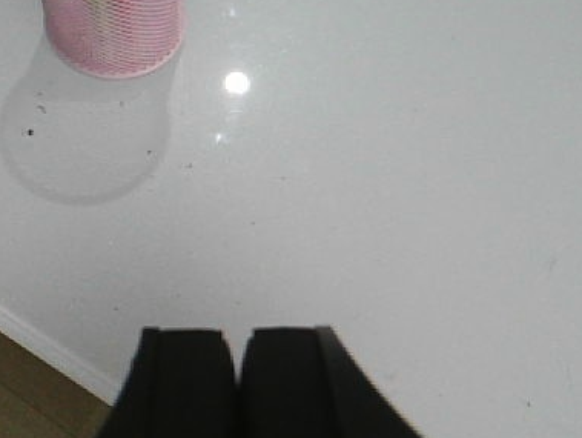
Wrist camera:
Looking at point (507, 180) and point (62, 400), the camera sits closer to point (507, 180).
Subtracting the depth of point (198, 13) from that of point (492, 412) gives -6.3 cm.
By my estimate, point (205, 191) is 40.5 cm from the camera.
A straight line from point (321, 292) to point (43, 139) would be 17.1 cm long.
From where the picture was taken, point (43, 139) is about 40.1 cm away.
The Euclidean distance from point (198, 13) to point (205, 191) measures 11.8 cm.
